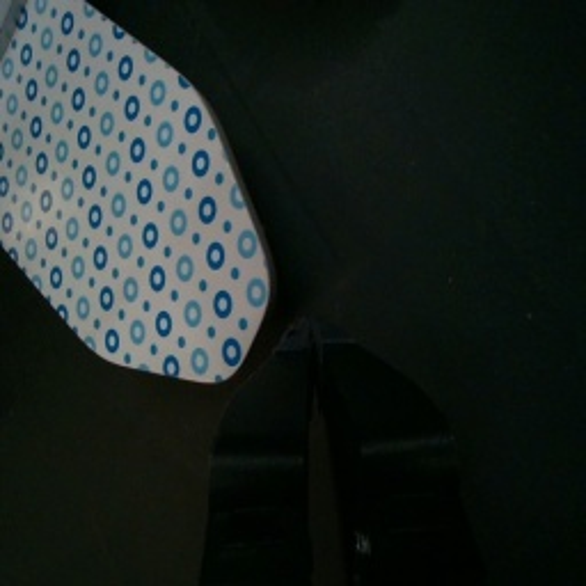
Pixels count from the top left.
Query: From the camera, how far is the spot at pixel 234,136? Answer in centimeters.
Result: 20.3 centimeters.
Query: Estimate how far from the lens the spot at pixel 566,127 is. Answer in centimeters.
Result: 15.5 centimeters.
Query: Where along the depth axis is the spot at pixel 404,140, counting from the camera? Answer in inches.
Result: 6.9 inches.
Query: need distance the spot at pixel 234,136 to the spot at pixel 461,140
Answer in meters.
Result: 0.118 meters.
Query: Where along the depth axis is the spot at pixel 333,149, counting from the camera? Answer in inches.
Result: 7.4 inches.
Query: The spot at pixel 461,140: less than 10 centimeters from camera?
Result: No.
